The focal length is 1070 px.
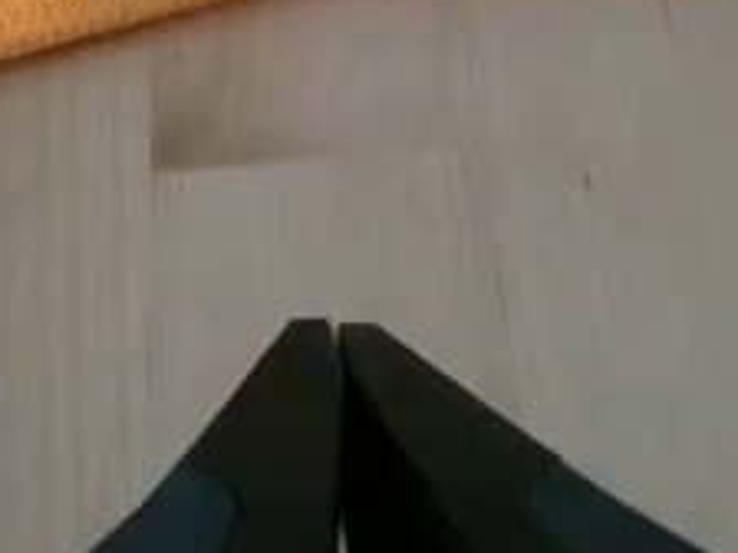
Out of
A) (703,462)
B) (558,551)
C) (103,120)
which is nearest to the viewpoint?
(558,551)

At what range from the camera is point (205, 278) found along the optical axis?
0.480 feet

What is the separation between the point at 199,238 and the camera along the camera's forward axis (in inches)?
5.84

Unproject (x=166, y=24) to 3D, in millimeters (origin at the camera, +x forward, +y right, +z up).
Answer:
(161, -31, 39)

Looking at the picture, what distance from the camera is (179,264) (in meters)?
0.15

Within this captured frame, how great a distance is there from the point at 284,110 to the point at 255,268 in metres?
0.03

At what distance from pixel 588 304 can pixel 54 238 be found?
74 millimetres

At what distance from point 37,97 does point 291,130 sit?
4.0 centimetres

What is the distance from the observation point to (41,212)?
15.1 cm

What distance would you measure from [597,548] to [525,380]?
74mm

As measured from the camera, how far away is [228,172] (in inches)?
5.97

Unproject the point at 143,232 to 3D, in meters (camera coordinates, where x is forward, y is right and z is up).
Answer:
(0.149, -0.032, 0.006)

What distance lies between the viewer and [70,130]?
156 millimetres

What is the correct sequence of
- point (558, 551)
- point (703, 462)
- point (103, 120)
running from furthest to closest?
point (103, 120) > point (703, 462) > point (558, 551)

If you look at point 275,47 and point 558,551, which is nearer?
point 558,551

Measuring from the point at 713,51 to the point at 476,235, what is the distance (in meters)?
0.04

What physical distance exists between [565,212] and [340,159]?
3.1 centimetres

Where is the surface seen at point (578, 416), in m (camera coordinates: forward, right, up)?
(0.138, 0.025, -0.017)

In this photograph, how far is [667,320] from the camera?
0.465 feet

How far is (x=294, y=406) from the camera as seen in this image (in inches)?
3.28

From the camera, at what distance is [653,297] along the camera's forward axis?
0.14 meters

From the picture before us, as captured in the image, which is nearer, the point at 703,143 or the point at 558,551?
the point at 558,551
